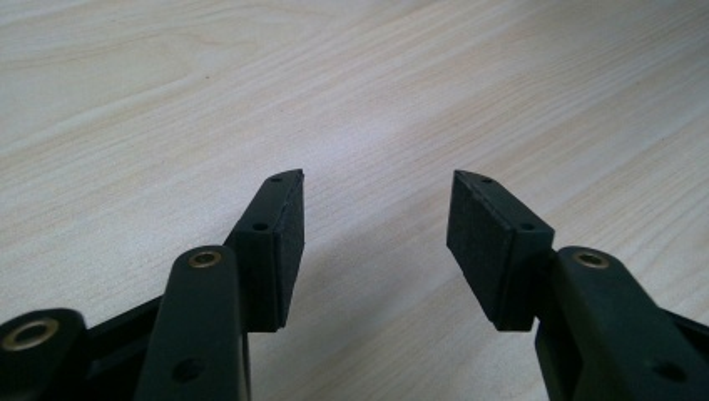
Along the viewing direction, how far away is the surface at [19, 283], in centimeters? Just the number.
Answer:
11.2
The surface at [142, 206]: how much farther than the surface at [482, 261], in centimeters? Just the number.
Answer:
3.9
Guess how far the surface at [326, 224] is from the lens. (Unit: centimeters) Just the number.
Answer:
12.9
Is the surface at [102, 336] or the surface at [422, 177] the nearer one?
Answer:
surface at [102, 336]
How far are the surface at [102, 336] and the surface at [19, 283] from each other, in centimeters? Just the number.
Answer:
7.7
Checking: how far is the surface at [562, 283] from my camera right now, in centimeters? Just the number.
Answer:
6.8
